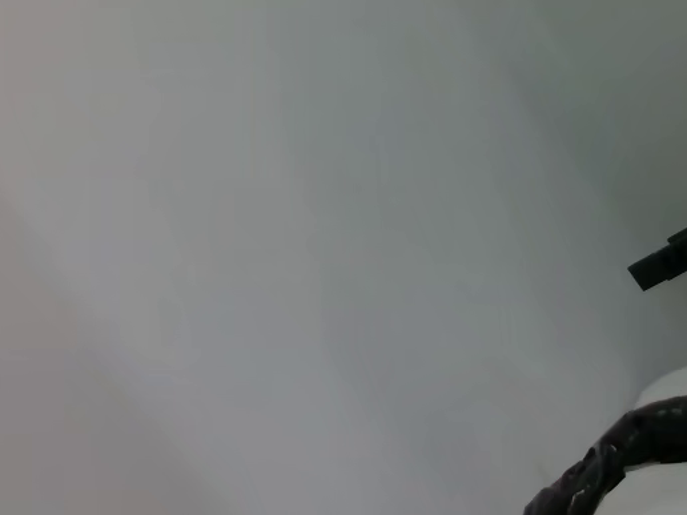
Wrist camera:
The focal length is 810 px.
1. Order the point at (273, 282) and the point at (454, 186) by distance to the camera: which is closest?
The point at (273, 282).
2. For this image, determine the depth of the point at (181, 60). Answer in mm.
466 millimeters.
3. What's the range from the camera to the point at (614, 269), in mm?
686 millimeters.
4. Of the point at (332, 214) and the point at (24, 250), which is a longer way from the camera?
The point at (332, 214).
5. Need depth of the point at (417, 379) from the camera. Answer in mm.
494 millimeters.
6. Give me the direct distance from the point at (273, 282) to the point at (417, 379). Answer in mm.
112 millimeters.
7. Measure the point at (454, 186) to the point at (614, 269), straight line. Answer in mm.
181 millimeters.
